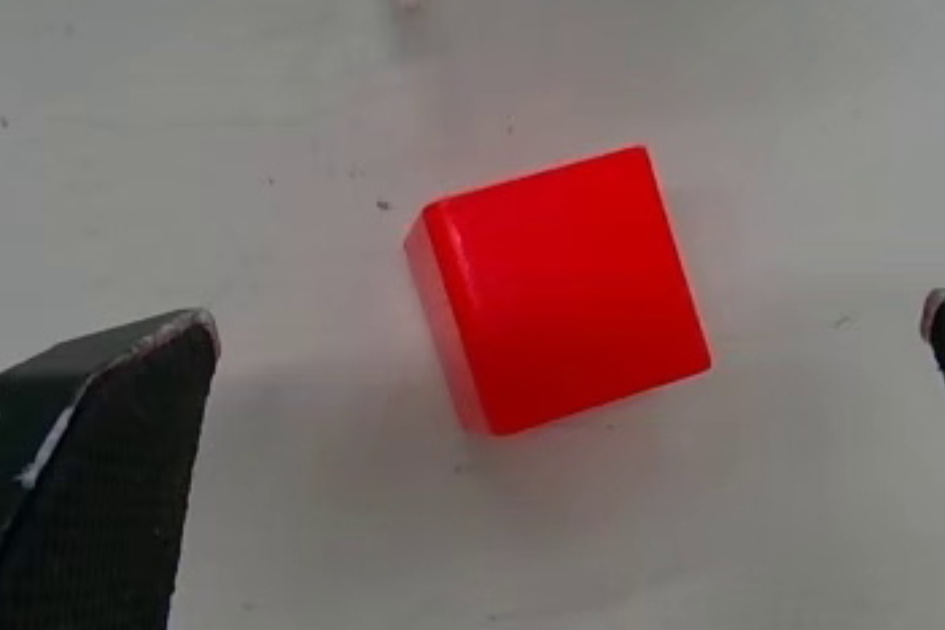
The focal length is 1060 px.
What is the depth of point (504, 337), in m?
0.120
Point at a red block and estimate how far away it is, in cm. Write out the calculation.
Position in the image: (547, 273)
Opposite edges: (520, 178), (590, 407)
Span in pixels = sqrt((590 - 520)**2 + (407 - 178)**2) = 239 px
Physical span ~ 2.8 cm
Depth = focal length * physical span / span in pixels = 1060 * 2.8 / 239 = 12.4 cm
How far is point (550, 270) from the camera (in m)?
0.122
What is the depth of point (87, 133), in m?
0.138
